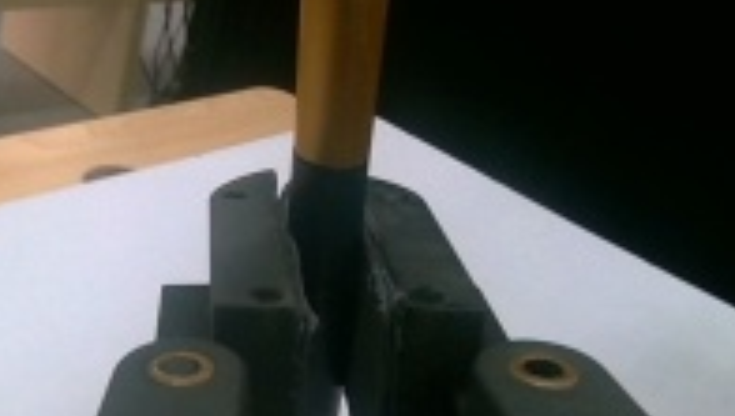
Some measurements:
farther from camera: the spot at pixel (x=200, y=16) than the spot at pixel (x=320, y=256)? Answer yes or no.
yes
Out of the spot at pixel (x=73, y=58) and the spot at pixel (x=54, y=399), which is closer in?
spot at pixel (x=54, y=399)
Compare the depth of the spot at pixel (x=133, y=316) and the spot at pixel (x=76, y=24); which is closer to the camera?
spot at pixel (x=133, y=316)
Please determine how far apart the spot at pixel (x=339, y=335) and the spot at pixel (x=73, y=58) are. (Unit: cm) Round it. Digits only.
217
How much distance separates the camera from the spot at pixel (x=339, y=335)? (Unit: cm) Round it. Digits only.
10
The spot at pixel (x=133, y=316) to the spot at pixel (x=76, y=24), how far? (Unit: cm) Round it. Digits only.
186
